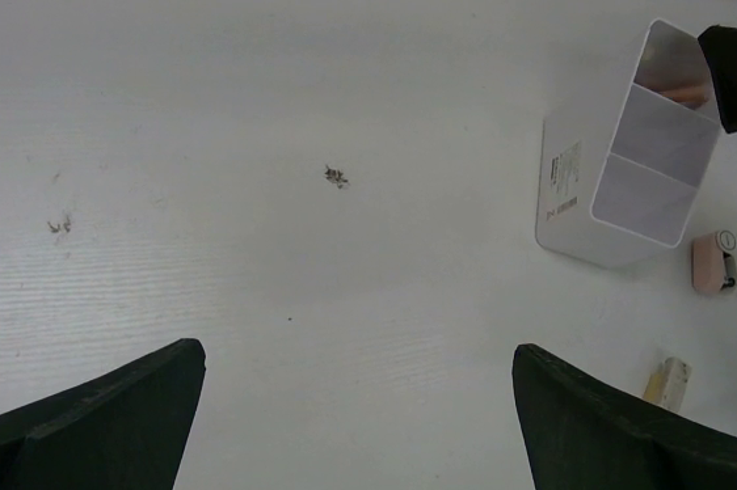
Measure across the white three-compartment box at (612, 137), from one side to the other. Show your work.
Real size: about 14.3 cm
Opposite edges: (549, 114), (704, 171)
Size in the image = sqrt((704 - 549)^2 + (171 - 114)^2) = 165 px
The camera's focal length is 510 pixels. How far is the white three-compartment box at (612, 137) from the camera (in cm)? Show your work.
Depth = focal length * real size / size in the image = 510 * 14.3 / 165 = 44.2 cm
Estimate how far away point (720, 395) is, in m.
0.492
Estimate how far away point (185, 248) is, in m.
0.360
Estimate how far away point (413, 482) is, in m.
0.373
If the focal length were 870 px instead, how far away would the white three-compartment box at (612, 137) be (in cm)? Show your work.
Depth = focal length * real size / size in the image = 870 * 14.3 / 165 = 75.4 cm
